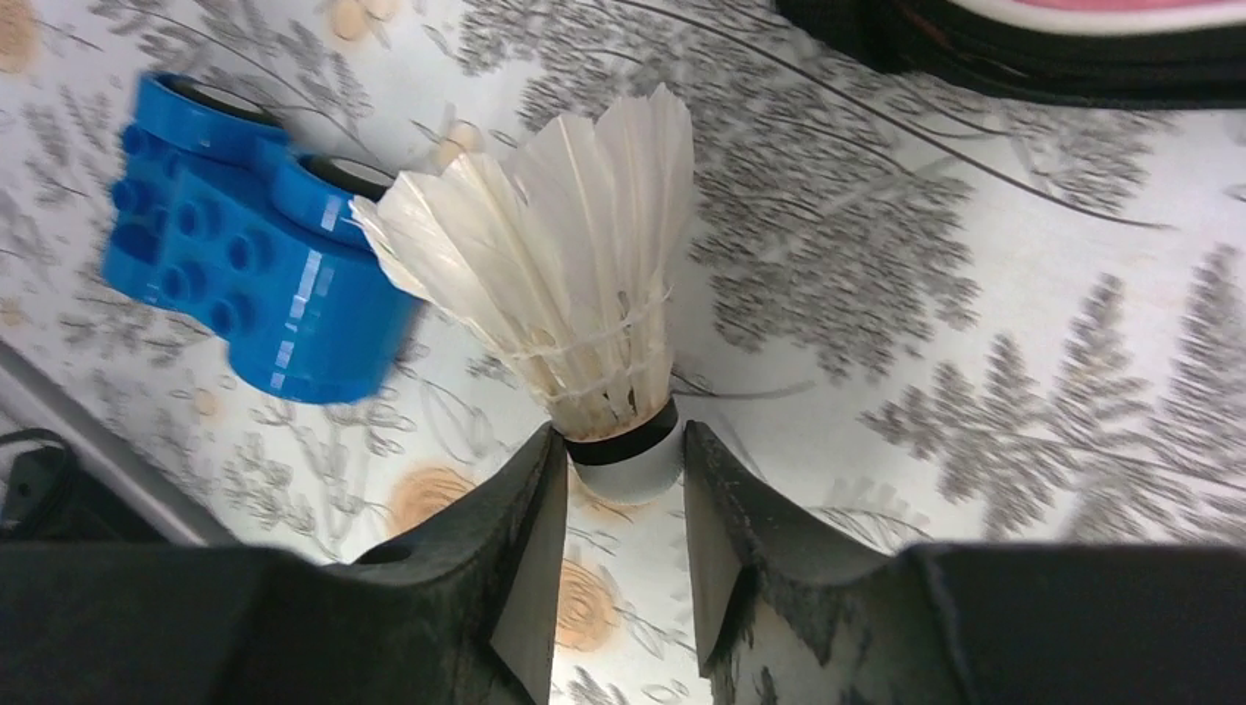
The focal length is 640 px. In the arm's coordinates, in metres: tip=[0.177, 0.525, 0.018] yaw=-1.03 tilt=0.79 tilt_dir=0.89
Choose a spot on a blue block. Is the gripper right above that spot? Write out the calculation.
Blue block: pixel (274, 275)
Where the gripper would land: (625, 437)
Error right in the image ≈ -0.072 m
Error up in the image ≈ 0.039 m
Image right, in the arm's axes = (cos(yaw), sin(yaw)) = (cos(-1.03), sin(-1.03)) = (0.515, -0.857)
Image up, in the arm's axes = (-sin(yaw), cos(yaw)) = (0.857, 0.515)
Move = error right × image right + error up × image up = -0.072 × (0.515, -0.857) + 0.039 × (0.857, 0.515) = (-0.004, 0.082) m
Goal = tip + move = (0.177, 0.525) + (-0.004, 0.082) = (0.173, 0.607) m
Distance to move = √((-0.004)² + 0.082²) = 0.082 m
Lined up (within 0.02 m)? 0.082 ≥ 0.02, so no
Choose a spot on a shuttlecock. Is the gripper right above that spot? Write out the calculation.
Shuttlecock: pixel (529, 241)
Where the gripper would land: (625, 437)
Error right in the image ≈ -0.005 m
Error up in the image ≈ 0.045 m
Image right, in the arm's axes = (cos(yaw), sin(yaw)) = (cos(-1.03), sin(-1.03)) = (0.515, -0.857)
Image up, in the arm's axes = (-sin(yaw), cos(yaw)) = (0.857, 0.515)
Move = error right × image right + error up × image up = -0.005 × (0.515, -0.857) + 0.045 × (0.857, 0.515) = (0.036, 0.027) m
Goal = tip + move = (0.177, 0.525) + (0.036, 0.027) = (0.213, 0.552) m
Distance to move = √(0.036² + 0.027²) = 0.045 m
Lined up (within 0.02 m)? 0.045 ≥ 0.02, so no
